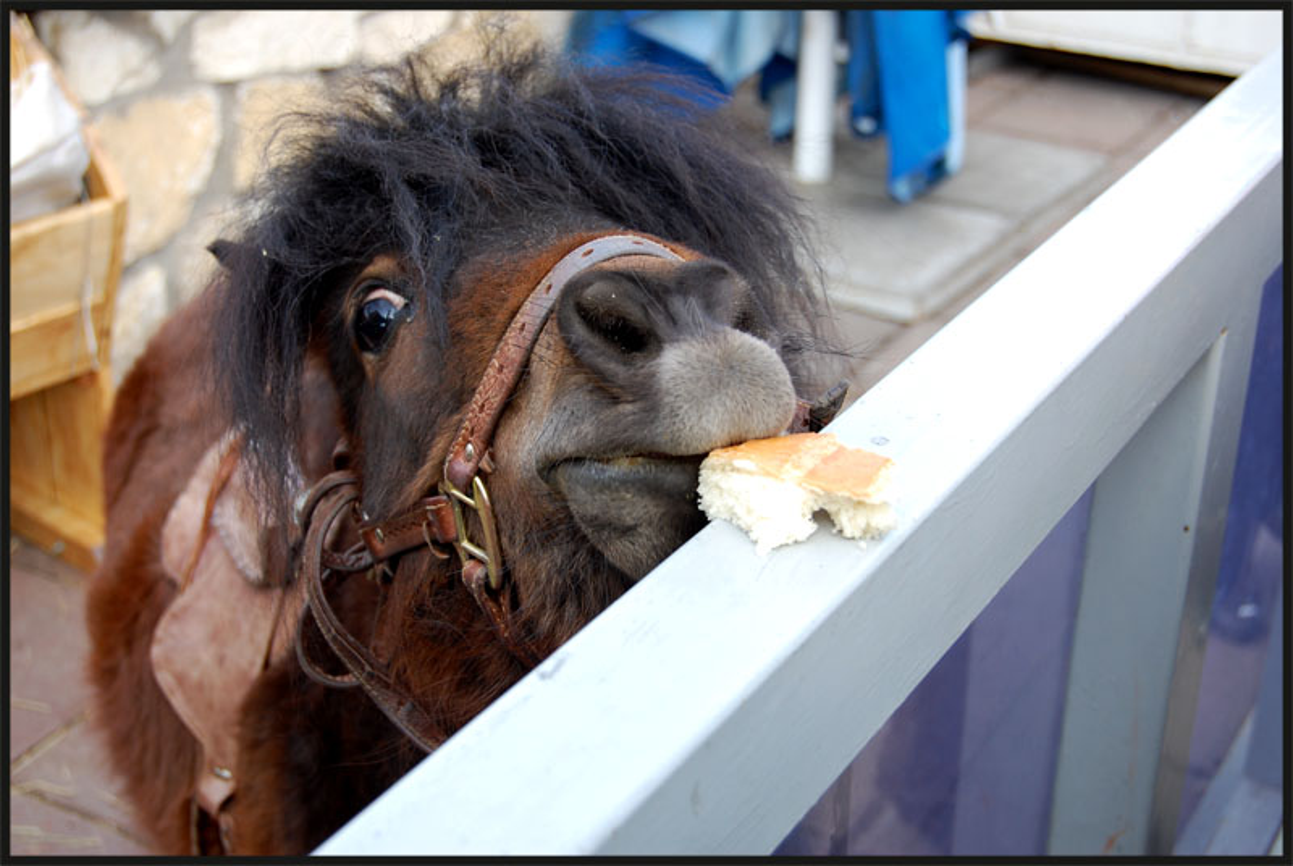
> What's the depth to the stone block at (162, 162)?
about 2.08 meters
